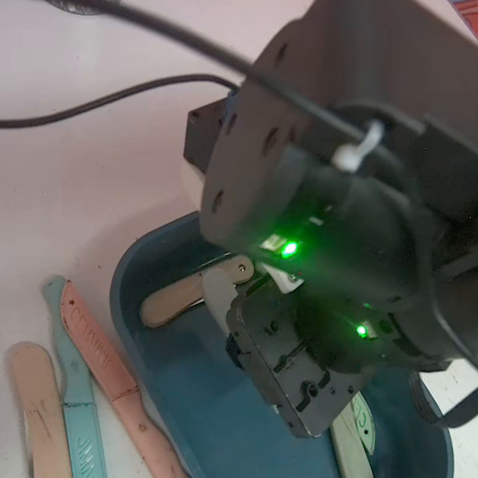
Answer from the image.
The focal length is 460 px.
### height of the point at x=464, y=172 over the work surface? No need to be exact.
27 centimeters

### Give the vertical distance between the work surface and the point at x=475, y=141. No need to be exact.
28 centimeters

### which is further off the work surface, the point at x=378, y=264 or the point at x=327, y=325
The point at x=378, y=264

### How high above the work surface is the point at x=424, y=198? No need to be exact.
26 centimeters

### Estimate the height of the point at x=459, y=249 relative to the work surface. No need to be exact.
26 centimeters

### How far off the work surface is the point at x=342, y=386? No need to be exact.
15 centimeters

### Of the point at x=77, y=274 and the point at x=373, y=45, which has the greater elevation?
The point at x=373, y=45

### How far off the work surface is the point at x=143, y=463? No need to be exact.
0 centimeters

